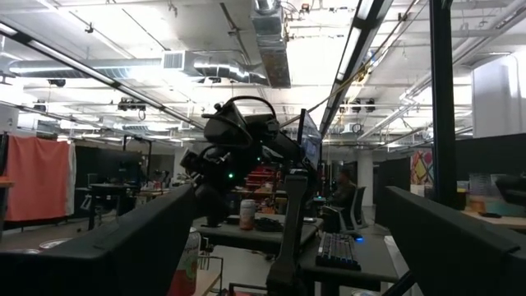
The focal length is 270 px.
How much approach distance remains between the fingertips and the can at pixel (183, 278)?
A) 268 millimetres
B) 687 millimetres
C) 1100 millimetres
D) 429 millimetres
A)

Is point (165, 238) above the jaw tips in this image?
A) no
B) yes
A)

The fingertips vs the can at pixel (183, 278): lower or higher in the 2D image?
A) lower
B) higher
B)

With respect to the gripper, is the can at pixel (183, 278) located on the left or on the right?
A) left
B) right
A)

